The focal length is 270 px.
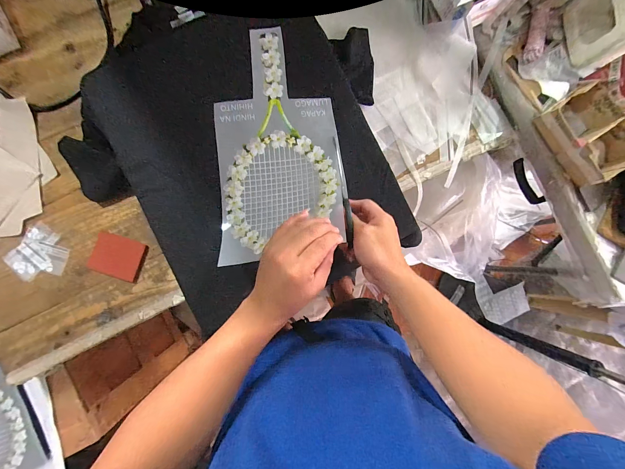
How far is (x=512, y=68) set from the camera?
580 mm

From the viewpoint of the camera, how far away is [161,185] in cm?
41.5

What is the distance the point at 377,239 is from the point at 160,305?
18.09 inches

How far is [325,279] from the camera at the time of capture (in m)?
0.334

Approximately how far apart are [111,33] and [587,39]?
992 mm

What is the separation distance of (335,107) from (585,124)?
0.551m

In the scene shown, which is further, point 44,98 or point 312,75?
point 44,98

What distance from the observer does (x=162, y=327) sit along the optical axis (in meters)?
0.985

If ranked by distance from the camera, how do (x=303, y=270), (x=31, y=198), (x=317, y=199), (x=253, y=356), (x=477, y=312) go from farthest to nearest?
(x=477, y=312) > (x=31, y=198) > (x=317, y=199) > (x=253, y=356) > (x=303, y=270)

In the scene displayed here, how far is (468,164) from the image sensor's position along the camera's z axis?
0.904m

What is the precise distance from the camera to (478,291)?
125.2 cm

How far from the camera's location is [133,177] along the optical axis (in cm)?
41.3

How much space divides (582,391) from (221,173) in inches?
75.61

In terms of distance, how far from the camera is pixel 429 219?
971 millimetres

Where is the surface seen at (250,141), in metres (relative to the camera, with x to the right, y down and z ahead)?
(-0.101, -0.150, 0.437)

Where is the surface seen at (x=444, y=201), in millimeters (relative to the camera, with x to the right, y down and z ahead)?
(459, -115, 945)

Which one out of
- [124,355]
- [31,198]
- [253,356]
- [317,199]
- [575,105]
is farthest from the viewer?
[124,355]

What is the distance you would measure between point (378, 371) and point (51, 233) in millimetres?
652

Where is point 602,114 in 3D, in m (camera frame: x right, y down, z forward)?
(0.581, -0.241, 0.543)

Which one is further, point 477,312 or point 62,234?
point 477,312

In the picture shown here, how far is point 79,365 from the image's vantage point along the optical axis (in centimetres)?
62.4

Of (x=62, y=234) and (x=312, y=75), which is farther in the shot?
(x=62, y=234)

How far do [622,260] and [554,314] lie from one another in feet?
3.109
